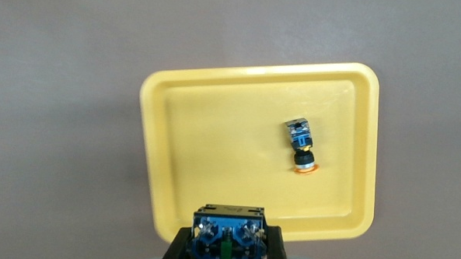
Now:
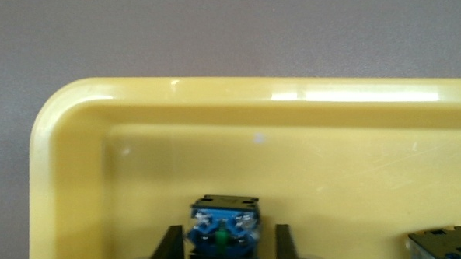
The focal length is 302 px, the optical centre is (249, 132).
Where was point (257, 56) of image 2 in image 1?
[226, 56]
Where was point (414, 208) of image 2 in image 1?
[290, 113]
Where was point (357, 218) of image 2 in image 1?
[269, 118]
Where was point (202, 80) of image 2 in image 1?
[206, 70]
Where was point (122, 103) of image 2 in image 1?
[176, 80]
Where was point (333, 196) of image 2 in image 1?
[259, 110]
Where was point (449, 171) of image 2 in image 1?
[302, 98]
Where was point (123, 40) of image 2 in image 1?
[169, 52]
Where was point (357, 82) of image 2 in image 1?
[262, 67]
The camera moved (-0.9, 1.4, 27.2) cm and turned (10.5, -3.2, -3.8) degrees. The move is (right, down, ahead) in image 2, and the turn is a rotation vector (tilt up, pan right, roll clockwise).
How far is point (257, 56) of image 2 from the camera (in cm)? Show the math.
Match in image 1: (226, 56)
Lens distortion: small
With the camera's turn undone = (226, 56) rotated by (-10.5, 3.2, 3.8) degrees = (246, 112)
Parallax in y = 112 - 56 = 56 px
Pixels from centre = 112 - 132 = -20 px
Depth = (focal length · move down - pixels from centre · move ahead) / parallax = (302 · 1.4 - (-20) · 27.2) / 56 = (422.8 - (-544)) / 56 = 966.8 / 56 = 17.3 cm
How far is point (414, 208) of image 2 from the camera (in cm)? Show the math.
Match in image 1: (290, 113)
Lens distortion: small
With the camera's turn undone = (290, 113) rotated by (-10.5, 3.2, 3.8) degrees = (307, 172)
Parallax in x = 307 - 414 = -107 px
Pixels from centre = 307 - 249 = 58 px
Depth = (focal length · move right - pixels from centre · move ahead) / parallax = (302 · (-0.9) - 58 · 27.2) / (-107) = (-271.8 - 1577.6) / (-107) = -1849.4 / (-107) = 17.3 cm
